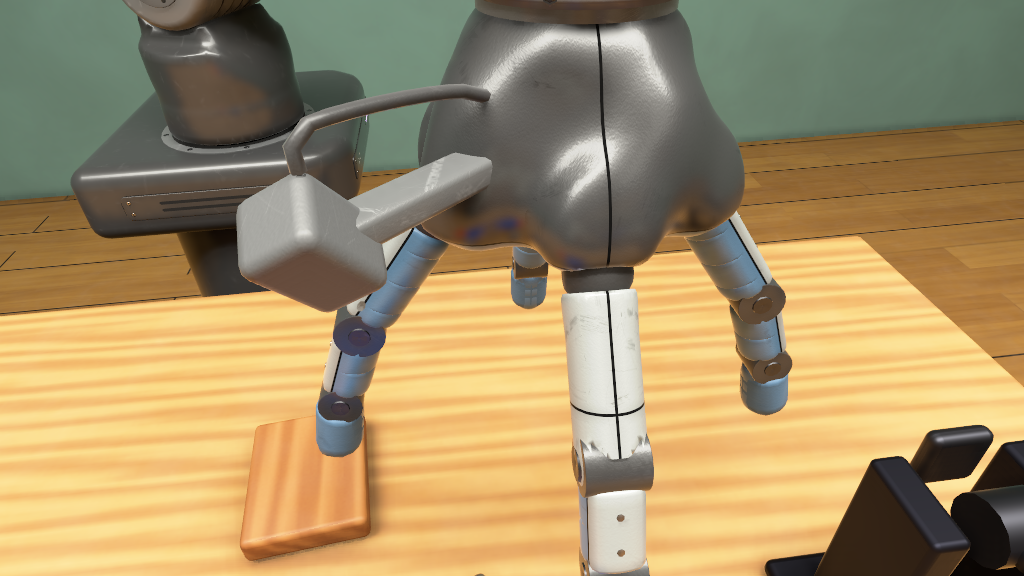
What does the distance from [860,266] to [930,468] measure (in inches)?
13.41

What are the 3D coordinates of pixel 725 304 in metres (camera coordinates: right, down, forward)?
(0.180, 0.014, 0.524)

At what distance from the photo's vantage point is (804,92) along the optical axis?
2.543 meters

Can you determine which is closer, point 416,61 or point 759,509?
point 759,509

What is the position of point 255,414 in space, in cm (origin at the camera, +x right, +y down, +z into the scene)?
(-18.1, 8.9, 43.9)

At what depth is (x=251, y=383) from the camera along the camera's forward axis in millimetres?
464

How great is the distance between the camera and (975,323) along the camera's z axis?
1666 millimetres

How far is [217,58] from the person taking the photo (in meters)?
0.593

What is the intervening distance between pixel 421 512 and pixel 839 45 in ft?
8.848

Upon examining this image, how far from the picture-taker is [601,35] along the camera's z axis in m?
0.146

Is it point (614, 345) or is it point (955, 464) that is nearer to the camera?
point (614, 345)

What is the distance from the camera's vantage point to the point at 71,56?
2130 mm

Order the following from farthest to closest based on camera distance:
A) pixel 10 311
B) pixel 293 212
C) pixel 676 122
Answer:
pixel 10 311, pixel 676 122, pixel 293 212

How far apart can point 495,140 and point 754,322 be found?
128 millimetres

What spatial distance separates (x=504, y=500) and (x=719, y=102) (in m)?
2.469

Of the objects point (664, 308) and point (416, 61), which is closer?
point (664, 308)

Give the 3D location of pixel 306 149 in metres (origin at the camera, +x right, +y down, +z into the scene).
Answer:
(-0.211, -0.142, 0.637)

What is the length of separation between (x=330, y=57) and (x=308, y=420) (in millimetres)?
2108

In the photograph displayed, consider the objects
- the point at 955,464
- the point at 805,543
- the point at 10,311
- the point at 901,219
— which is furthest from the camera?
the point at 901,219

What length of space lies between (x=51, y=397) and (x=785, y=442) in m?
0.521

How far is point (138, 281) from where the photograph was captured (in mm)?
1933

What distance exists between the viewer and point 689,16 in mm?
2307

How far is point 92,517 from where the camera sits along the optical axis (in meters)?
0.376
